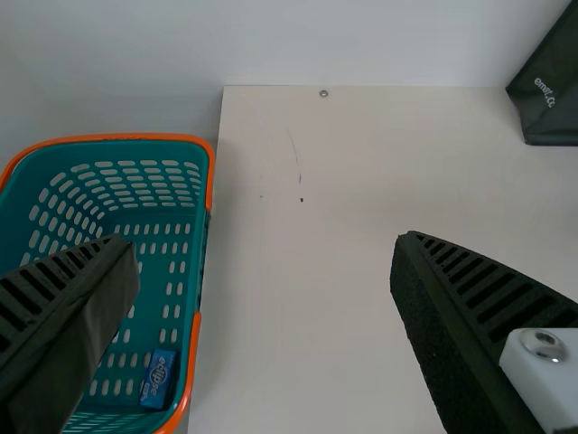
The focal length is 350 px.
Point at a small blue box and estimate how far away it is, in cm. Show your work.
Position in the image: (158, 378)
Endpoints: (145, 375), (170, 382)
Size in pixels = √((170 − 145)² + (382 − 375)²) = 26 px
Real size ≈ 3.9 cm
Distance from the camera = focal length × real size / size in pixels = 350 × 3.9 / 26 = 52.5 cm
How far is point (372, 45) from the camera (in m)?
0.539
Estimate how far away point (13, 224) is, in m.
0.439
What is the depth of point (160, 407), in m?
0.484
